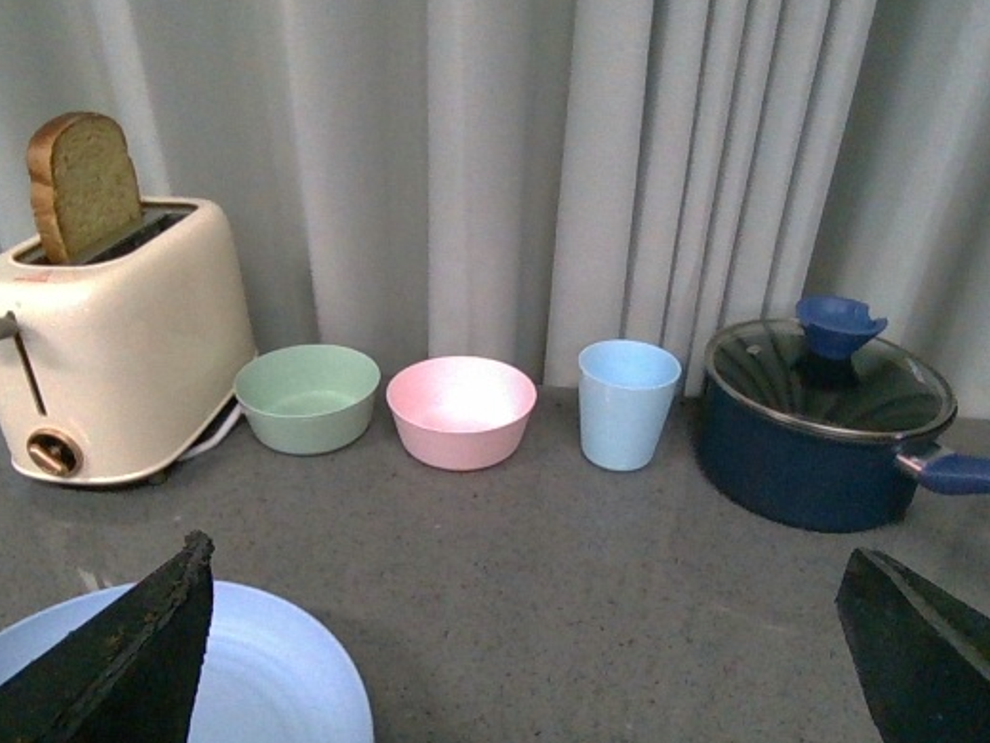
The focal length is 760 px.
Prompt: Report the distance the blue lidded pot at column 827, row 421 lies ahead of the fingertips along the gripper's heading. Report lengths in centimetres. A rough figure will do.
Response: 33

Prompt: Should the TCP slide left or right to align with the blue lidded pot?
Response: right

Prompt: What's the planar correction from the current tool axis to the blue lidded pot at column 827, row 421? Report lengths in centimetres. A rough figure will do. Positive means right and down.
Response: [23, 18]

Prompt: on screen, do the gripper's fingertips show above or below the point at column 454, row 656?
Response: above

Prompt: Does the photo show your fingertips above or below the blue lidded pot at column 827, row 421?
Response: below

